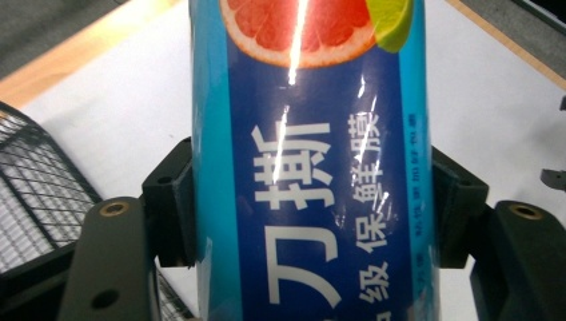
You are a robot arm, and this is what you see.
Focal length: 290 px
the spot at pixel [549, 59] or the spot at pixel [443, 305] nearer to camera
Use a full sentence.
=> Checking the spot at pixel [549, 59] against the spot at pixel [443, 305], the one with less depth is the spot at pixel [443, 305].
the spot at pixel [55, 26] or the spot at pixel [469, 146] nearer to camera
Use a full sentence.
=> Checking the spot at pixel [55, 26] against the spot at pixel [469, 146], the one with less depth is the spot at pixel [469, 146].
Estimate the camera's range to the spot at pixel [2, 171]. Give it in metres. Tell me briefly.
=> The spot at pixel [2, 171] sits 0.267 meters from the camera.
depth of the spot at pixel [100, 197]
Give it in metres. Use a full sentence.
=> In this image, the depth of the spot at pixel [100, 197] is roughly 0.270 meters.
